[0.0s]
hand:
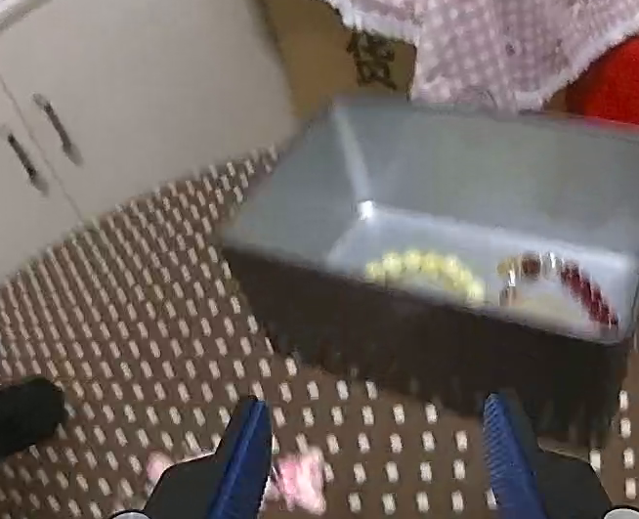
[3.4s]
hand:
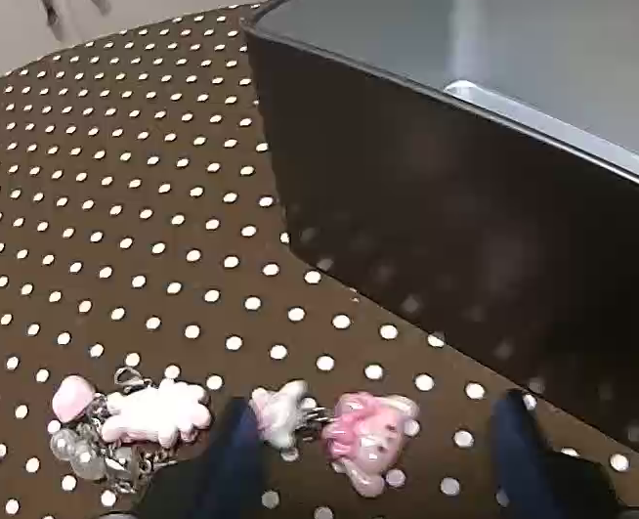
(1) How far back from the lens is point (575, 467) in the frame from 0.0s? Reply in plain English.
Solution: The camera is 8.7cm from point (575, 467) in the frame from 0.0s.
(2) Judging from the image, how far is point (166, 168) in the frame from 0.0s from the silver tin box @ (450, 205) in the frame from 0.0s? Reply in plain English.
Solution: It comes to 82.4cm.
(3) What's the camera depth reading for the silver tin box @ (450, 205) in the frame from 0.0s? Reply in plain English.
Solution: Its depth is about 27.1cm.
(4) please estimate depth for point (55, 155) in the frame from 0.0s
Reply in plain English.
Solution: The camera is 83.6cm from point (55, 155) in the frame from 0.0s.
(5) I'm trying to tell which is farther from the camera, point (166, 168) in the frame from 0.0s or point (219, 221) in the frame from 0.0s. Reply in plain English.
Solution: Probably point (166, 168) in the frame from 0.0s.
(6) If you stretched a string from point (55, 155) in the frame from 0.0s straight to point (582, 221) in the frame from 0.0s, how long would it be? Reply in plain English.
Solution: Around 79.8cm, point to point.
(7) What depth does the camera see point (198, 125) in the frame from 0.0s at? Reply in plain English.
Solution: Depth: 104.2cm.
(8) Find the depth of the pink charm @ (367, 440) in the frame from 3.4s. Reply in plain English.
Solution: I'd say 12.1cm.
